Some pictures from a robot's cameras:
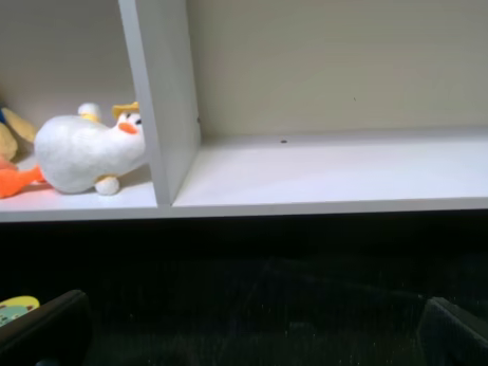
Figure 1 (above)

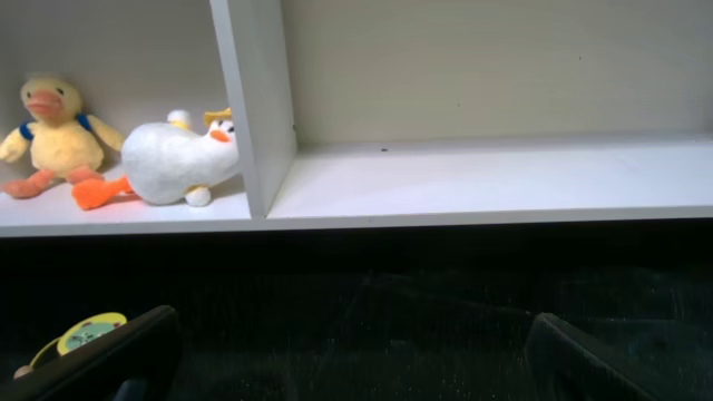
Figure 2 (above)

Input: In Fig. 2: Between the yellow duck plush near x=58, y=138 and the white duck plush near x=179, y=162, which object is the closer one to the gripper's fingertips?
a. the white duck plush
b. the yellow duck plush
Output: a
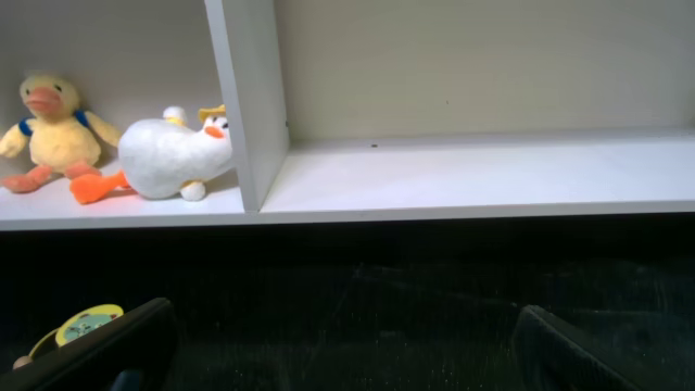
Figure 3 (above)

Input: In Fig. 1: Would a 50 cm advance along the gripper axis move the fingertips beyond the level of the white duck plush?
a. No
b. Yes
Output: b
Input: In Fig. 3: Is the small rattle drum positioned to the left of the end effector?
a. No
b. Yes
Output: b
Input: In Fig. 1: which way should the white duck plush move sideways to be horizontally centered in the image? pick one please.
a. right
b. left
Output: a
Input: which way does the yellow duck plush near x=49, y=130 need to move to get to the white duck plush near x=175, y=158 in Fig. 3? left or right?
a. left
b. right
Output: b
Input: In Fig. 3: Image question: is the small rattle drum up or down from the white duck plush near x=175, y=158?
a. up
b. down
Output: b
